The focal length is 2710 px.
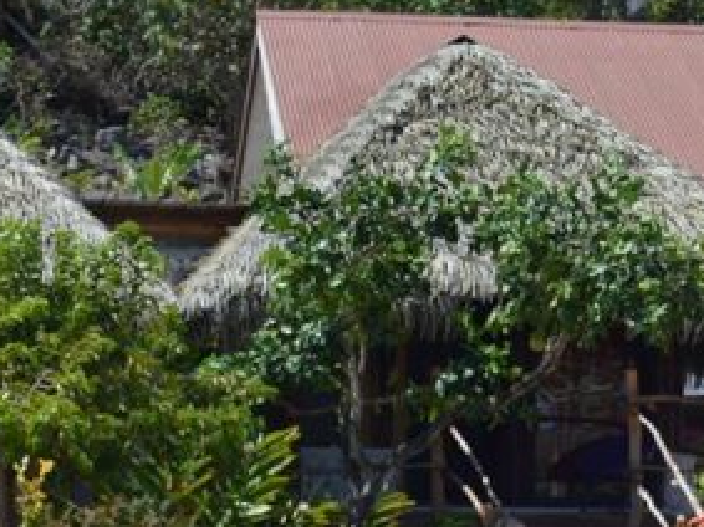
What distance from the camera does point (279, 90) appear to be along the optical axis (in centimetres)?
2601

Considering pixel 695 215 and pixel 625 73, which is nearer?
pixel 695 215

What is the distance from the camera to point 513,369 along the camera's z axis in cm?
1801

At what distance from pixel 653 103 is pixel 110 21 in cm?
1627

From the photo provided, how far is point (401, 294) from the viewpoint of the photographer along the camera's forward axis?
59.1 ft

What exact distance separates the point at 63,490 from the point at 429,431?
2.61 metres

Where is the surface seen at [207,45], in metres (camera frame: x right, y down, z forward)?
(-2.14, -3.23, 40.13)

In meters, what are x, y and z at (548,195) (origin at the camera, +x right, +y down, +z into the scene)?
(1.30, -0.45, 18.10)

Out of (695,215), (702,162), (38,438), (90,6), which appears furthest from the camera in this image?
(90,6)

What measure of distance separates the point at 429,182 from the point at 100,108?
76.8 feet

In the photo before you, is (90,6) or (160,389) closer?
(160,389)

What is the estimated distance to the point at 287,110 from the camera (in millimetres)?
25579

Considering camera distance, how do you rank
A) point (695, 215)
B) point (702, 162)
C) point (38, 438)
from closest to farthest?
point (38, 438) → point (695, 215) → point (702, 162)

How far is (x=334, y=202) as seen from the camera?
59.2 feet

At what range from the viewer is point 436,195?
18076 mm

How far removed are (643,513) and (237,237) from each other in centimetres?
356

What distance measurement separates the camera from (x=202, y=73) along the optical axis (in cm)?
3999

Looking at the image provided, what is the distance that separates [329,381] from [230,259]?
5.81 ft

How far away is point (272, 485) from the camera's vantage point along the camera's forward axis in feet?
57.1

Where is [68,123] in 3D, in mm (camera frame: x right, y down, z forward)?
(-4216, -2095, 40155)

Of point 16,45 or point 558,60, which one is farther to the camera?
point 16,45

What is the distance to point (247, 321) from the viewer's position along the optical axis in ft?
63.1

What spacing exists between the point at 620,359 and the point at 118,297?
484cm
